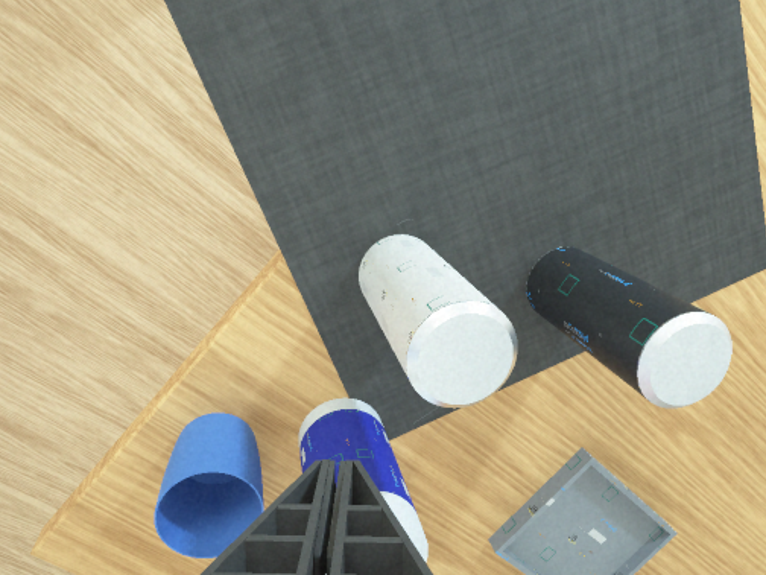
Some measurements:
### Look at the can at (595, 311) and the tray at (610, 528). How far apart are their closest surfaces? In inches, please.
5

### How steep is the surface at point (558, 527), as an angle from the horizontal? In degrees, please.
0

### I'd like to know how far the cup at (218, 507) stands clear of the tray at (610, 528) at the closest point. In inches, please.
8

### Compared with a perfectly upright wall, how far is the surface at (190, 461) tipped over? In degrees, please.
1

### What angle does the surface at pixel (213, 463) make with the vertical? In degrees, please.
1

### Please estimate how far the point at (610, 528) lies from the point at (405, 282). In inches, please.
13

